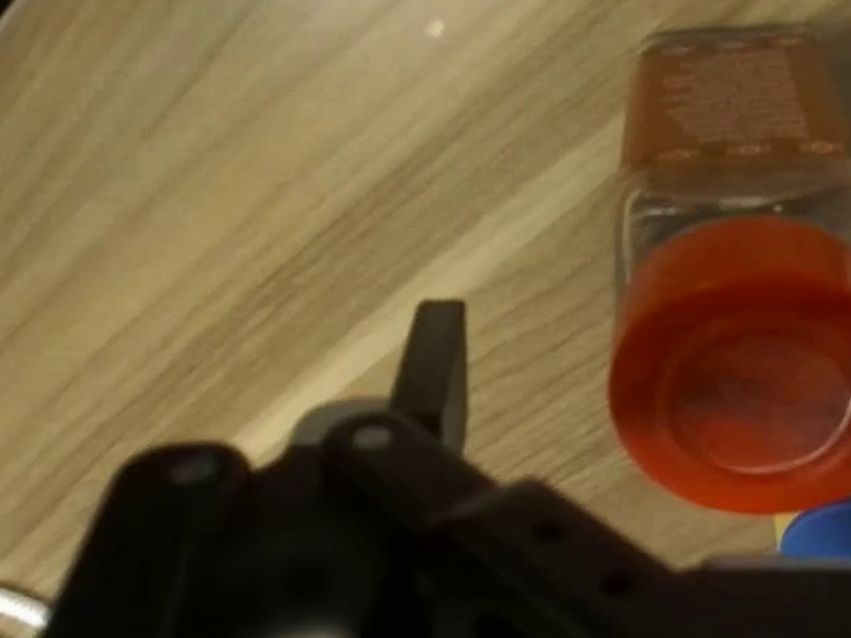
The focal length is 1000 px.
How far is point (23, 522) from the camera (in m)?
0.326
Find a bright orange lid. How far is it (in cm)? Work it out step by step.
Position in the image: (765, 379)
Edges: (763, 216), (763, 512)
Apparent size = 512 − 216 = 296 px
True size ≈ 4.5 cm
Depth = focal length × true size ÷ apparent size = 1000 × 4.5 ÷ 296 = 15.2 cm
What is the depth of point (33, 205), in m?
0.269
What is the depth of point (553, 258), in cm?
25.8
